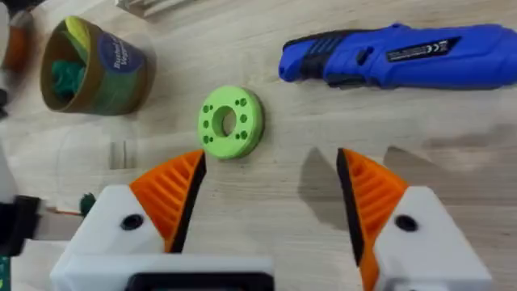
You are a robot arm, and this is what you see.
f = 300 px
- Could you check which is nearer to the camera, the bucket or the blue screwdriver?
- the blue screwdriver
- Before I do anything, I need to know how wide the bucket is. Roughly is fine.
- about 16 cm
